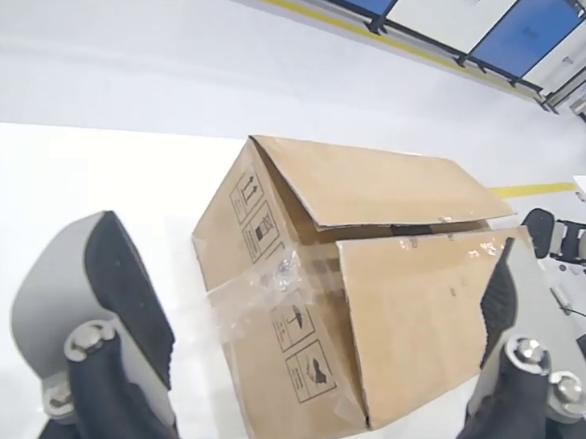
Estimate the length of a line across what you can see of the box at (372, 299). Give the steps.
Actual size ≈ 23.1 cm
Edges: (329, 144), (405, 413)
Apparent size = √((405 - 329)² + (413 - 144)²) = 280 px
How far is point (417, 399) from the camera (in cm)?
25.7
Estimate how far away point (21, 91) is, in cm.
114.8
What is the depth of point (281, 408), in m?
0.295
